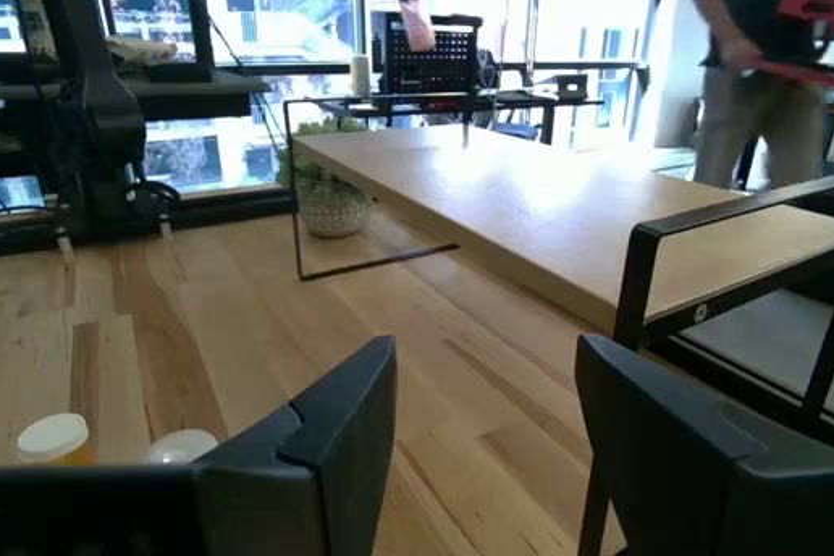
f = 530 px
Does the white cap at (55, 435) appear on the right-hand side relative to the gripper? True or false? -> false
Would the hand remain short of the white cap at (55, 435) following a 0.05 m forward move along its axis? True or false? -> true
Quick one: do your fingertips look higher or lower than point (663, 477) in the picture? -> higher
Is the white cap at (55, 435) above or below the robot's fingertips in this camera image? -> below
